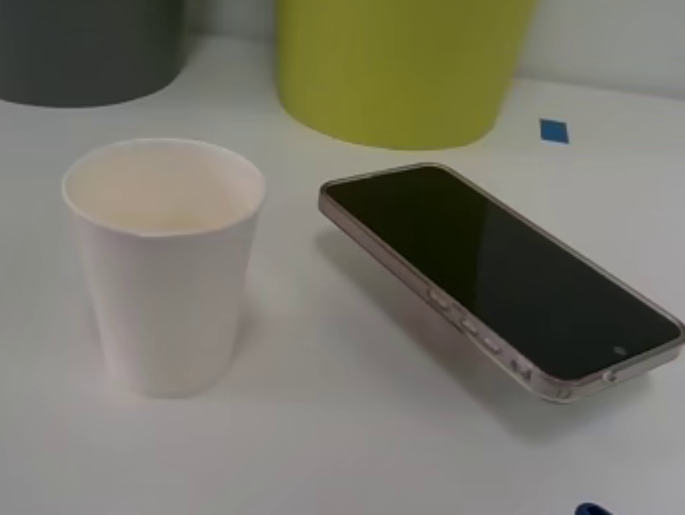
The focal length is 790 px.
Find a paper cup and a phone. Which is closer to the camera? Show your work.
Paper cup: pixel (165, 251), depth ~ 25.7 cm
Phone: pixel (549, 317), depth ~ 31.0 cm
Depths: 25.7 < 31.0
Answer: paper cup
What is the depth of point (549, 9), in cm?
61.1
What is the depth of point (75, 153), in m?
0.47
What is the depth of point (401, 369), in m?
0.34
